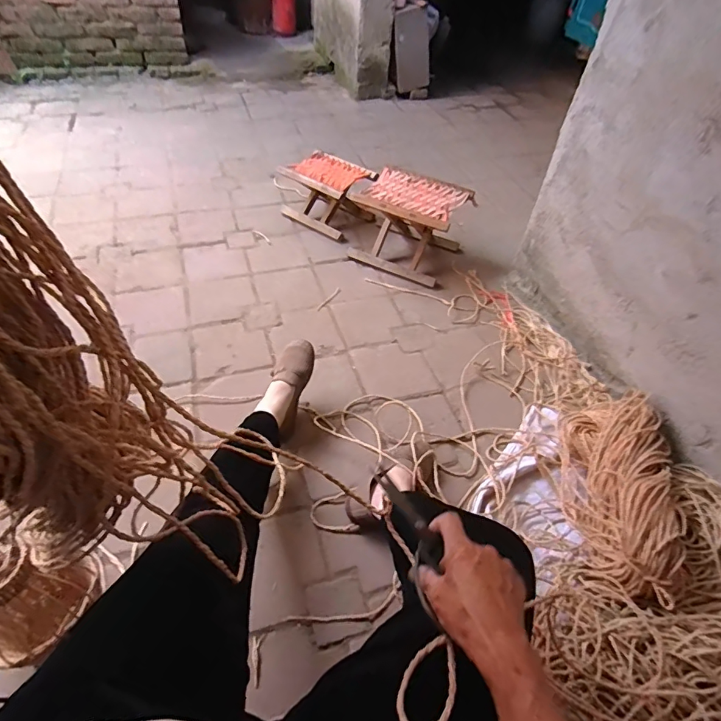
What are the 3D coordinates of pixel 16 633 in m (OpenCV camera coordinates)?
(-0.584, 0.464, 0.773)

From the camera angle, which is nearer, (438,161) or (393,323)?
(393,323)

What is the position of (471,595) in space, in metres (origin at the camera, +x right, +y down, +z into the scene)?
(0.091, 0.193, 0.374)

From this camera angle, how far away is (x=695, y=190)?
3.035ft

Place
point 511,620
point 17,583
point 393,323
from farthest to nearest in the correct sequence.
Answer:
point 393,323, point 17,583, point 511,620

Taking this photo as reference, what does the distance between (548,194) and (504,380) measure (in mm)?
567

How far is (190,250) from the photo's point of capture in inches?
61.89

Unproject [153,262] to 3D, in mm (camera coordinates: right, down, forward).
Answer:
(-702, -333, 1539)

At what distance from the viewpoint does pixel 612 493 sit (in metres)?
0.959

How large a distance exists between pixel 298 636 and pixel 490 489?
0.493 metres

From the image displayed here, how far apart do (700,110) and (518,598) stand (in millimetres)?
996

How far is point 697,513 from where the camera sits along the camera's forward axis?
955 mm

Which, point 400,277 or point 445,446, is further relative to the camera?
point 400,277

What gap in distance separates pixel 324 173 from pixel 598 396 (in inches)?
45.46

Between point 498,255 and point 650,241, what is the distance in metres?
0.657

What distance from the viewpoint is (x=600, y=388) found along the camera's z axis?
1256 millimetres

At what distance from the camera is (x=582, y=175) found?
119.3cm

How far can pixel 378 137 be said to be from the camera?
7.803 feet

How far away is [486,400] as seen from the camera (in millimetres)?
1216

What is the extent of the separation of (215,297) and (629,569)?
4.046ft

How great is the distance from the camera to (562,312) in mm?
1376

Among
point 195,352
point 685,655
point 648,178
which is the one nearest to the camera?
point 685,655

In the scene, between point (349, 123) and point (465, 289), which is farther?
point (349, 123)
